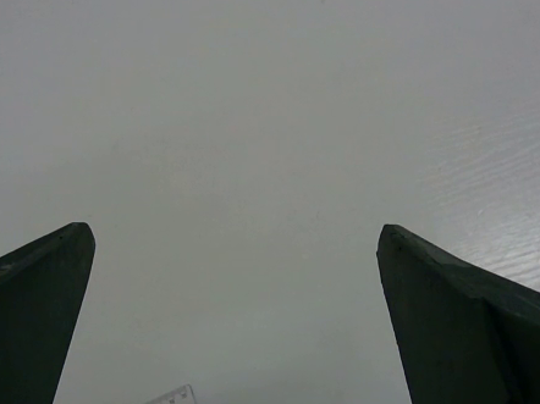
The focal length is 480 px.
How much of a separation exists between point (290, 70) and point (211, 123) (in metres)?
0.074

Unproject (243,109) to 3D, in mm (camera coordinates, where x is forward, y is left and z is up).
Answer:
(368, 21, 72)

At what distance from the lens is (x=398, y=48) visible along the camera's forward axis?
1.149 feet

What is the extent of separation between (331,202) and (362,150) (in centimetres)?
4.3

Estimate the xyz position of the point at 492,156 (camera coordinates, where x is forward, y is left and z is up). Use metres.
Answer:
(0.315, -0.145, 0.030)

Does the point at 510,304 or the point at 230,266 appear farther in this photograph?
the point at 230,266

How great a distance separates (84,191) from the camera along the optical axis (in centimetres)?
38.3

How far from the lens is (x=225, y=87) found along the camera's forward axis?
0.377 meters

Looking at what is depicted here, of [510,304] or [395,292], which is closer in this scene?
[510,304]

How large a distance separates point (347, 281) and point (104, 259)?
0.183 m

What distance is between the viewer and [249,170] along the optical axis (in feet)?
1.159

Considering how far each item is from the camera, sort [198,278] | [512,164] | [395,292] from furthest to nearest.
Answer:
1. [198,278]
2. [512,164]
3. [395,292]

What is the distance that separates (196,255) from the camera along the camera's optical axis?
34.6 centimetres

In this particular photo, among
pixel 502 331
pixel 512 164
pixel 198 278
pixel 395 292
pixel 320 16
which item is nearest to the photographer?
pixel 502 331

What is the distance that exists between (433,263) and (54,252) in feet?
0.305

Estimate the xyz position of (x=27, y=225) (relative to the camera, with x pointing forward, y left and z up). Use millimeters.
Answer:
(388, 201, -19)

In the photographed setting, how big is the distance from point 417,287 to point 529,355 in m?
0.047

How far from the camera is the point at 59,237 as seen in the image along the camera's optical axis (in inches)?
5.03

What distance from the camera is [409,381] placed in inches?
4.93

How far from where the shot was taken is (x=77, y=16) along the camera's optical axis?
1.431ft

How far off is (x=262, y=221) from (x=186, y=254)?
0.061 m

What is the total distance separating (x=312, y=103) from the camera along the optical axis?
0.356 metres

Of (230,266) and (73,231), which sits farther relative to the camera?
(230,266)
